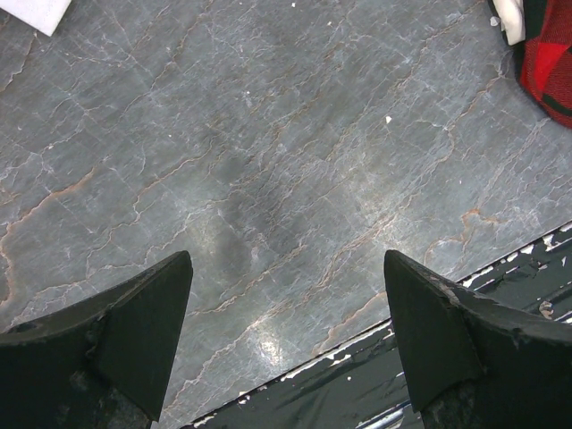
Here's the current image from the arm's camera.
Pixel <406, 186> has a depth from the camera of 238 millimeters.
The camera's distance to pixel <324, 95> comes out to 230 millimeters.
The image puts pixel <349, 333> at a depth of 244 millimeters.
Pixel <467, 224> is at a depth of 242 millimeters.
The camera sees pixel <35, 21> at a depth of 201 millimeters.
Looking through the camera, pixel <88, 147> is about 224 millimeters away.
